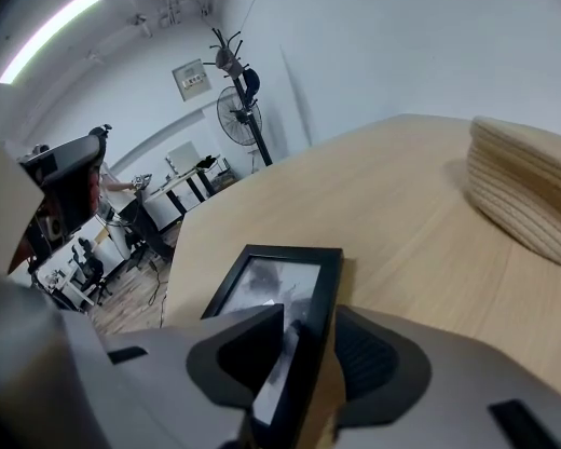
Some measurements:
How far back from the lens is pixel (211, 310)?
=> approximately 15 centimeters
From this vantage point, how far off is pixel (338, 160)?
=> approximately 33 centimeters
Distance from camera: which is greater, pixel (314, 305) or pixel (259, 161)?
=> pixel (259, 161)
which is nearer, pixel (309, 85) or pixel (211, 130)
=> pixel (309, 85)
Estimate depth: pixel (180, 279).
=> approximately 22 centimeters
